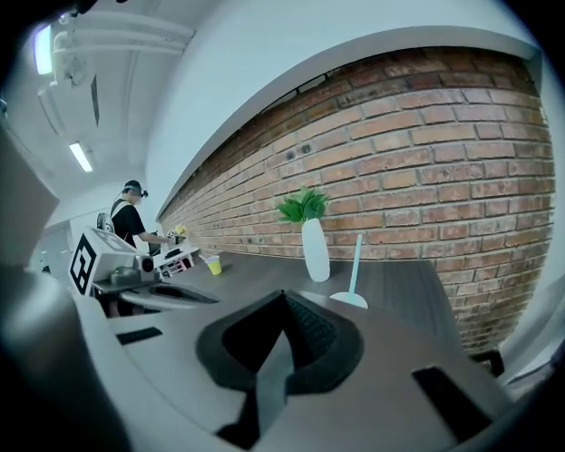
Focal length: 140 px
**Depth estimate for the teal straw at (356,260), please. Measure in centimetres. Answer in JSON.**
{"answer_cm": 24.7}

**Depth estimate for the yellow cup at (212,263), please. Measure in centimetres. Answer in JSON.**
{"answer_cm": 63.1}

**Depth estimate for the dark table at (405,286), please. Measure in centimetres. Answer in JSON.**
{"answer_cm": 27.2}

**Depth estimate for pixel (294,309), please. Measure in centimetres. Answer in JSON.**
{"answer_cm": 9.2}

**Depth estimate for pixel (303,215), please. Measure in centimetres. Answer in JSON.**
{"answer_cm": 39.6}

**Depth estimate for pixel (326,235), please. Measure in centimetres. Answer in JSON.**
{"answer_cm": 52.2}

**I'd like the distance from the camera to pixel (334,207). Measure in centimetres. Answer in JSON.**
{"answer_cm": 47.3}

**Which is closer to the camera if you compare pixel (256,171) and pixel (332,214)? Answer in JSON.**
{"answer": "pixel (332,214)"}

